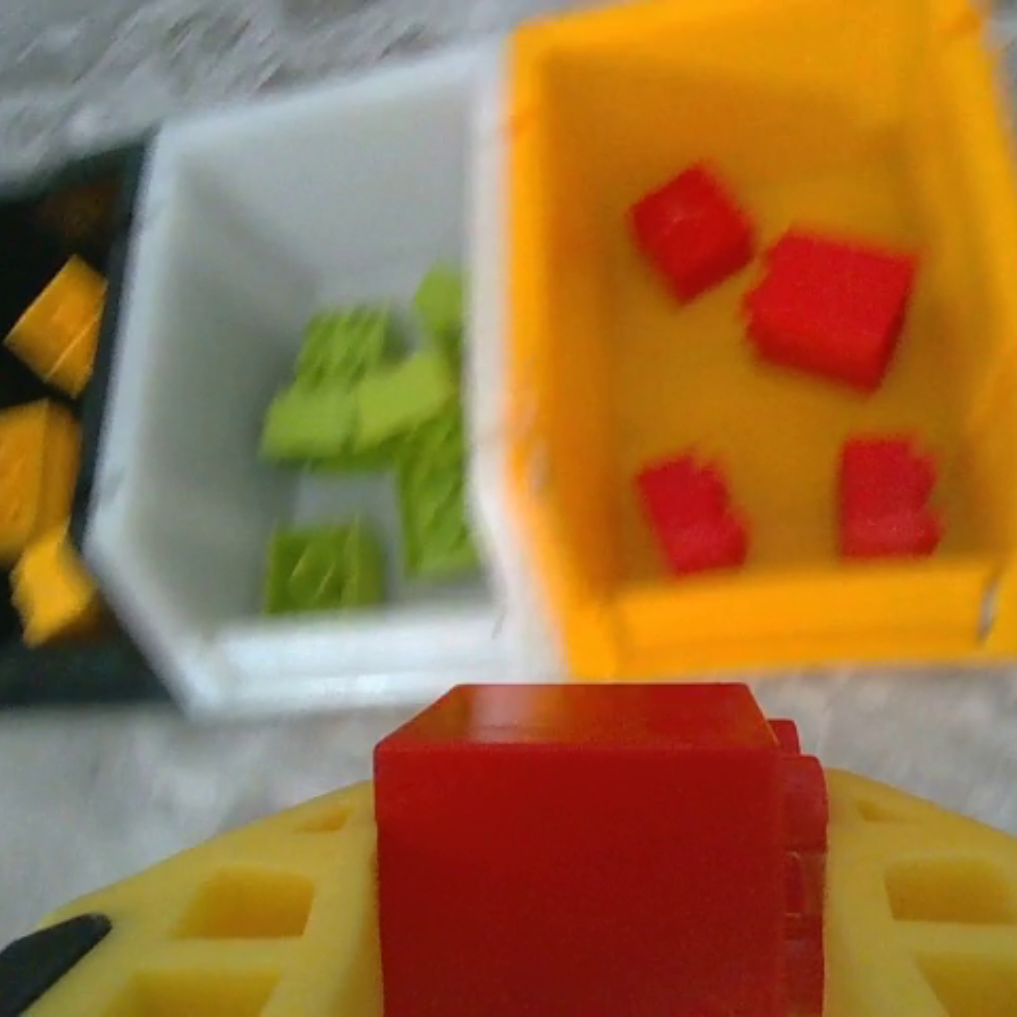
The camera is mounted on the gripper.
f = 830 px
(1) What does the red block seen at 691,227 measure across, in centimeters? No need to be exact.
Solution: Maybe 3cm.
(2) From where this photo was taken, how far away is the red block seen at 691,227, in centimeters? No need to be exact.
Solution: 26cm.
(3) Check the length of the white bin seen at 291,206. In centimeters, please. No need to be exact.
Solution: I'd put the white bin seen at 291,206 at 19cm.
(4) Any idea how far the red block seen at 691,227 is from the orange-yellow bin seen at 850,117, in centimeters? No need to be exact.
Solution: That's roughly 6cm.
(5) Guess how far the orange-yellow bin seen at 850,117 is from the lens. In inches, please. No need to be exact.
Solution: Approximately 10in.
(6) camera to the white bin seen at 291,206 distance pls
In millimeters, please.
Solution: I'd say 286mm.
